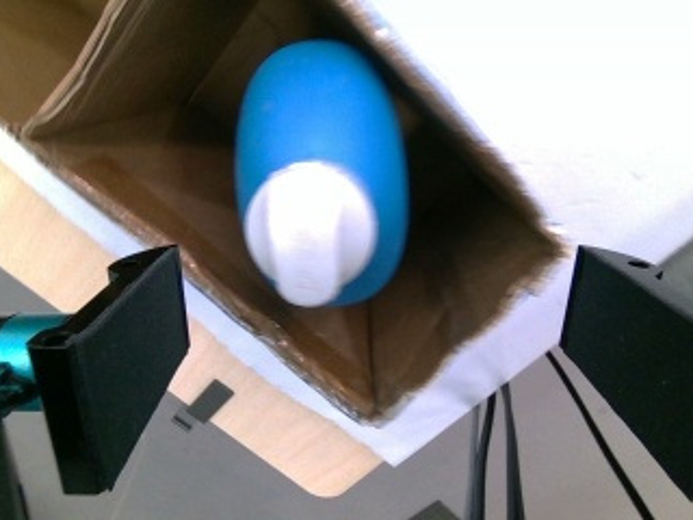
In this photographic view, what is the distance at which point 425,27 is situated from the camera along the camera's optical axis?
0.903ft

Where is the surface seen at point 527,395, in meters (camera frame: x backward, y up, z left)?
(-1.105, -0.316, -0.421)

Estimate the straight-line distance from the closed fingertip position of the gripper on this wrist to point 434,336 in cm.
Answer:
7.4

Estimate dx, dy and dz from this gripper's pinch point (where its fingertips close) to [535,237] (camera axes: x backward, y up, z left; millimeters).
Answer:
(-51, 15, -59)

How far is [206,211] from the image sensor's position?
194mm

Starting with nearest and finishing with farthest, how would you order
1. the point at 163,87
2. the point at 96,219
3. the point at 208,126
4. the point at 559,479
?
the point at 163,87
the point at 208,126
the point at 96,219
the point at 559,479

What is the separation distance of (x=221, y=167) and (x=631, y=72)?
24.5 centimetres

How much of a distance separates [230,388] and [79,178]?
0.902 ft

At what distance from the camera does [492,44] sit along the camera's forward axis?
0.278m

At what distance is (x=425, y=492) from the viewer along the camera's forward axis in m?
1.247

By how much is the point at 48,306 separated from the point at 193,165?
3.914 feet

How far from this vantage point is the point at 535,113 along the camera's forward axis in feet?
0.954

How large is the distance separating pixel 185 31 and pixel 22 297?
1257mm

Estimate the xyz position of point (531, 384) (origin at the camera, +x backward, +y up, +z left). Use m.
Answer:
(-1.091, -0.287, -0.425)

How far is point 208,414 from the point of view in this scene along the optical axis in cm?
39.9

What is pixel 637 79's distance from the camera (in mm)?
282

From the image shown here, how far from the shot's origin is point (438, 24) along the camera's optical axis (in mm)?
275

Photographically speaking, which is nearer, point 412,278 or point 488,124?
point 412,278

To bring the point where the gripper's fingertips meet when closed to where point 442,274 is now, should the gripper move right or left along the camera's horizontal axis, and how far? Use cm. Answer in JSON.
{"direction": "right", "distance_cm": 3.6}

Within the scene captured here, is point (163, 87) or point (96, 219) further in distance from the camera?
point (96, 219)

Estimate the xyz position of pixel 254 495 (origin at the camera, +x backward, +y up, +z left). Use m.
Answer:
(-1.294, -0.653, 0.257)

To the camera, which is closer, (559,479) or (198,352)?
(198,352)

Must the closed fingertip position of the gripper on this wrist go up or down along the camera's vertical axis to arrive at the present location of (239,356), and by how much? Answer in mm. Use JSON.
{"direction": "down", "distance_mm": 67}

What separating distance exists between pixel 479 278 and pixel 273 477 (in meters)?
1.255

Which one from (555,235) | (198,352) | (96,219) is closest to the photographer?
(555,235)

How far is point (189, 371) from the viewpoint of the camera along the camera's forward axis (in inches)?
15.13

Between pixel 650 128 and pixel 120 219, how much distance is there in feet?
0.998
